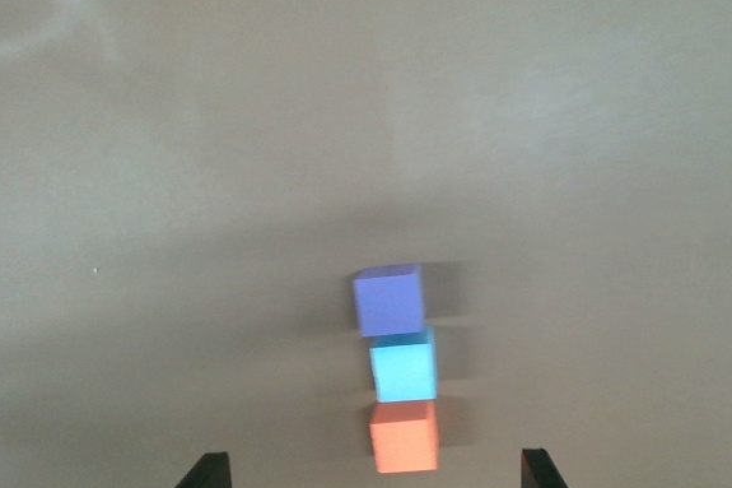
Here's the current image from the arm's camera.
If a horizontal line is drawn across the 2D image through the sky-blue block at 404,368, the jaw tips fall below it.
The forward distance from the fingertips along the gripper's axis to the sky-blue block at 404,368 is 340 mm.
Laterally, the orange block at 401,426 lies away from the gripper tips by 6 mm right.
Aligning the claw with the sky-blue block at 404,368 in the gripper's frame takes 9 mm right and 73 mm down.
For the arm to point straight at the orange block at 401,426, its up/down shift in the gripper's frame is 138 mm down.
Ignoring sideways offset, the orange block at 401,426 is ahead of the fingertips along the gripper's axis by 345 mm.
